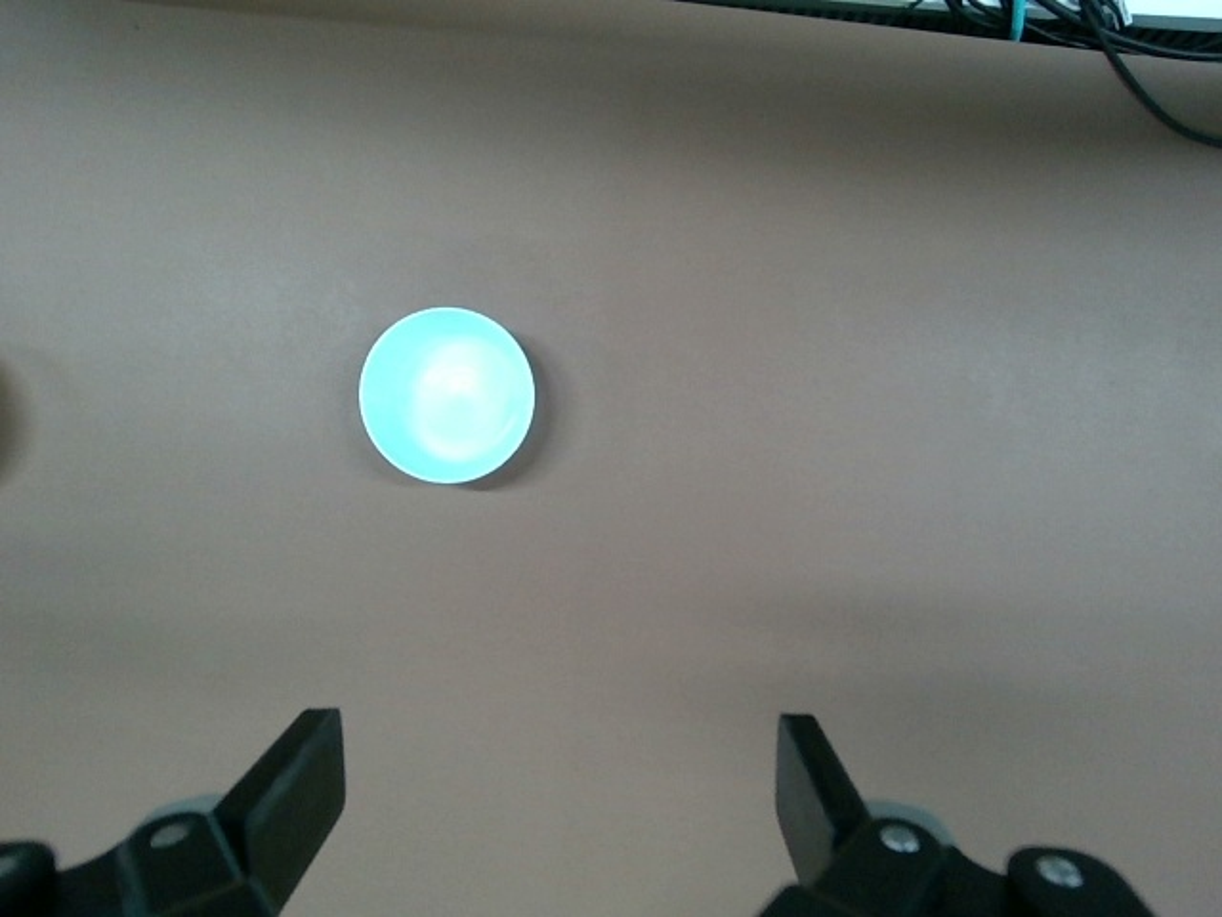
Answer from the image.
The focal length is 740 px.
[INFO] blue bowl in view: Yes
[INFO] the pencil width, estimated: Not in view
